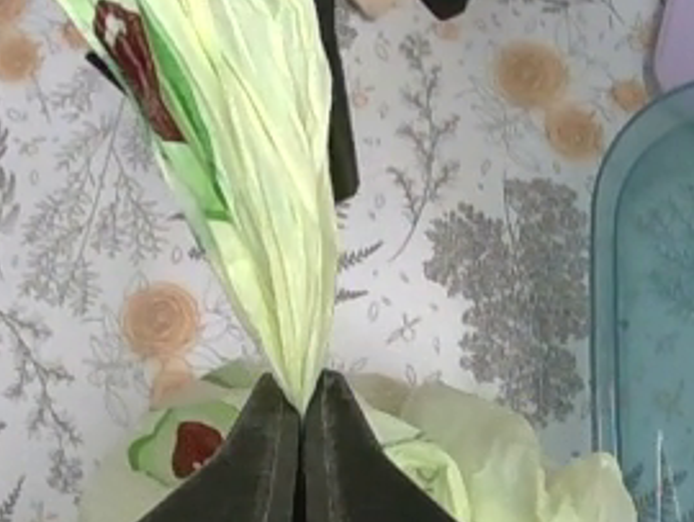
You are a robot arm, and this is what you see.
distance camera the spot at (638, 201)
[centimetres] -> 53.3 cm.
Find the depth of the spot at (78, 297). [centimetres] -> 51.4 cm.
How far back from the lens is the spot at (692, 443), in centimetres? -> 49.4 cm.
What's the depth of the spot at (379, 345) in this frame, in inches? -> 20.0 in.
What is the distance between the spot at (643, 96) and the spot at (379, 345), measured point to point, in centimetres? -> 20.0 cm.
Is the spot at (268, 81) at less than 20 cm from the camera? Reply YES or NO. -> YES.
